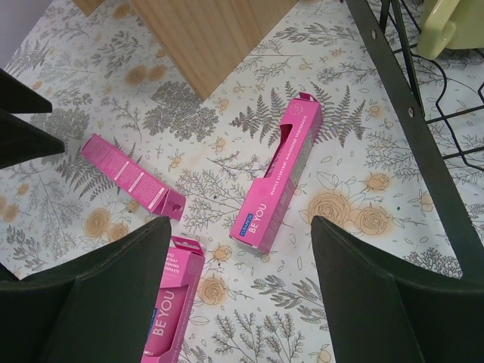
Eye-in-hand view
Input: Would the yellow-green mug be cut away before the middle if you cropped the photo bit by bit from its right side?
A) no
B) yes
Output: B
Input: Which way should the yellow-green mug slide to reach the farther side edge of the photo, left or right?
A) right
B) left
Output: B
